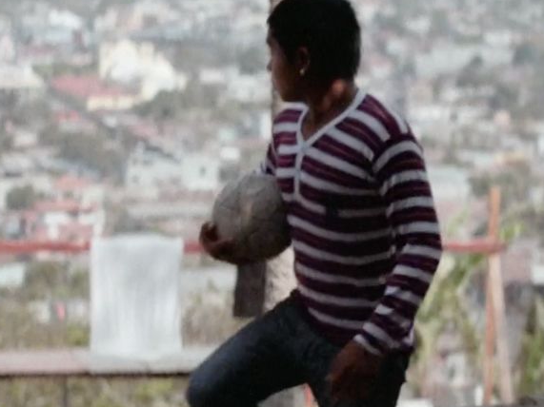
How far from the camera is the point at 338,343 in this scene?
4.25m

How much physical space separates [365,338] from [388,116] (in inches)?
22.2

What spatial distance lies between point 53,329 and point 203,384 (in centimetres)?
1347

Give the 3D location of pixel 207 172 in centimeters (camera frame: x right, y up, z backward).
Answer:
(-89, 42, -2290)

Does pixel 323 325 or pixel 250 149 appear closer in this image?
pixel 323 325

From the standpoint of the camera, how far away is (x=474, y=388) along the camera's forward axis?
49.3ft

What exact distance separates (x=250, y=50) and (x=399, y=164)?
23948 millimetres

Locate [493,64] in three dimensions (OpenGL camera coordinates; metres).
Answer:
(3.69, 2.33, -27.66)

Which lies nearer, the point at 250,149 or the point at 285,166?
the point at 285,166

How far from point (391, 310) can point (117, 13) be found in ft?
81.7

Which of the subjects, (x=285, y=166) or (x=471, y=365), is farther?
(x=471, y=365)

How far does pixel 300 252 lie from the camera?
4.31 m

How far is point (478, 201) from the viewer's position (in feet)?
72.0

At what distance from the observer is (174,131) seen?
24164 millimetres

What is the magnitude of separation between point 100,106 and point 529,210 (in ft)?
22.4

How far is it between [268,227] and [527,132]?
21.4m

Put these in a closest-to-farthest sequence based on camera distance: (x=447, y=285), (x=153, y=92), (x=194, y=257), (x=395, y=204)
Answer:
1. (x=395, y=204)
2. (x=447, y=285)
3. (x=194, y=257)
4. (x=153, y=92)

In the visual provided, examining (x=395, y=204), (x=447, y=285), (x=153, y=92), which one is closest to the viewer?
(x=395, y=204)

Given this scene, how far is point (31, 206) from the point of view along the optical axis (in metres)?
21.4

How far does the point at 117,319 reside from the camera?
11962 millimetres

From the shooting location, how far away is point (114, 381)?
17.1m

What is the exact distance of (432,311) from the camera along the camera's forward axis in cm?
1452

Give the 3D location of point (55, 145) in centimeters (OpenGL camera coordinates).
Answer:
(-307, 83, -2384)
